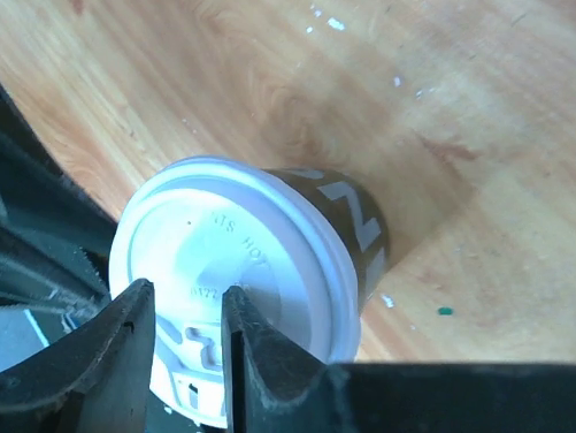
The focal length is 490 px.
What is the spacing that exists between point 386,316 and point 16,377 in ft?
0.62

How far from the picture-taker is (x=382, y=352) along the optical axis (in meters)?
0.24

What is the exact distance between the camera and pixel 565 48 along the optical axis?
18.4 cm

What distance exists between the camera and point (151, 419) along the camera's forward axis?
0.36 metres

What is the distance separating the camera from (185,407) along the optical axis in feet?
0.53

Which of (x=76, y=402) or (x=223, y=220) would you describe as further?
(x=223, y=220)

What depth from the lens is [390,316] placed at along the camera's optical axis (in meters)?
0.23

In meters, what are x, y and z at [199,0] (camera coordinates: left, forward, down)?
(0.048, 0.263, -0.115)

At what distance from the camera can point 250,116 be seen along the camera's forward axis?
0.26 metres

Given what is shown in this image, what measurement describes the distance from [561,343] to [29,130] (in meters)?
0.21

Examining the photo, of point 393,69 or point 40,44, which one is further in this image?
point 40,44

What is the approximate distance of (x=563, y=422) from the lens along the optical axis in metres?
0.04

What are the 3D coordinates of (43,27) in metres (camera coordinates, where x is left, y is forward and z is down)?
(0.182, 0.346, -0.142)

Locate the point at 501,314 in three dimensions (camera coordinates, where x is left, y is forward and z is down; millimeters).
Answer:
(-83, 209, 39)

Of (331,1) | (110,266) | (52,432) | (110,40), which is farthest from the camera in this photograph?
(110,40)

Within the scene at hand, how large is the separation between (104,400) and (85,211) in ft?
0.38

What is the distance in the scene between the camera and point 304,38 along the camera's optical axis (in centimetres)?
23.4

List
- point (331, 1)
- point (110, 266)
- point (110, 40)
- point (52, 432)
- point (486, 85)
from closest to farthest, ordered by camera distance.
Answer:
point (52, 432)
point (110, 266)
point (486, 85)
point (331, 1)
point (110, 40)

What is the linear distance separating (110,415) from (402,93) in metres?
0.17

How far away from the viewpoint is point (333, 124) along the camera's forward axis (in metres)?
0.23

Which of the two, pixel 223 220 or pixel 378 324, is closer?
pixel 223 220

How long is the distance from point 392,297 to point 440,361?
0.03 meters

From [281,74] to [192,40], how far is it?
0.204 ft
